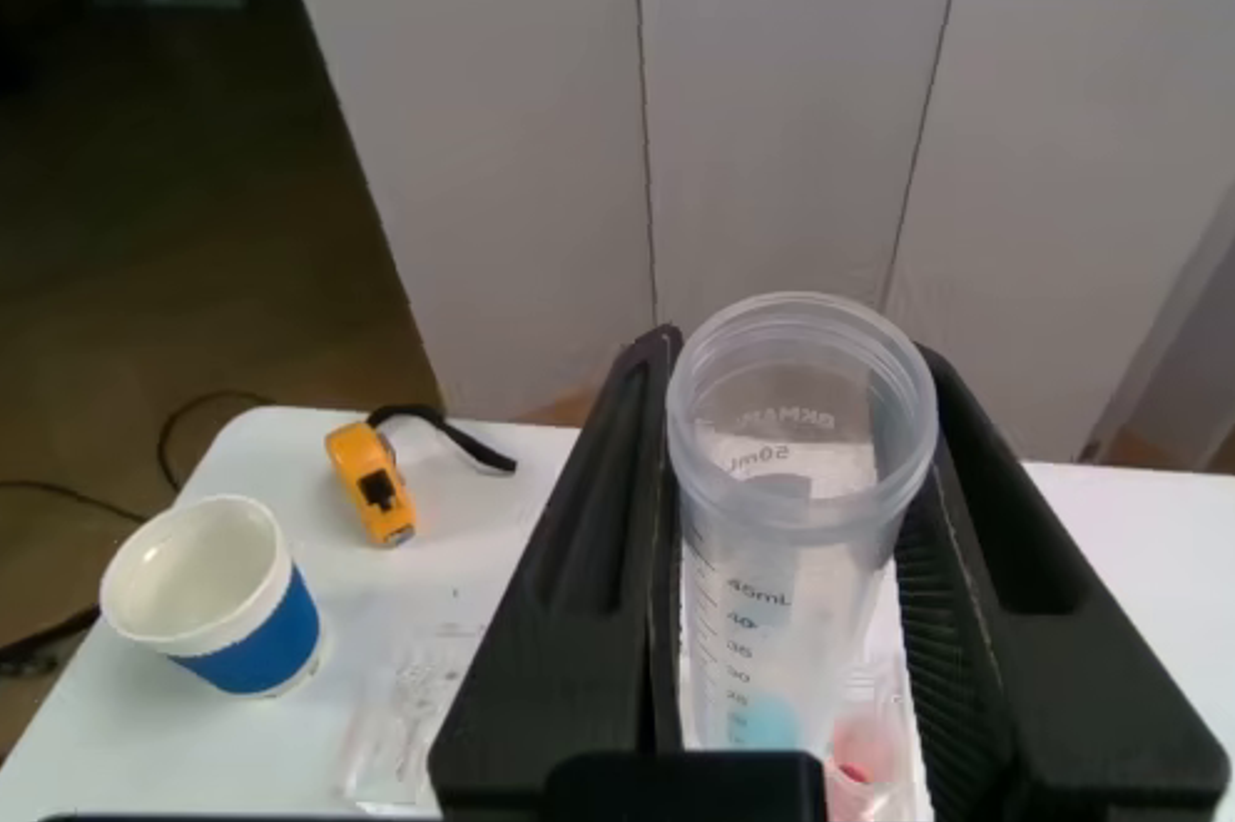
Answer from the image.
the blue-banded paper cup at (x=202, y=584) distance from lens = 37 cm
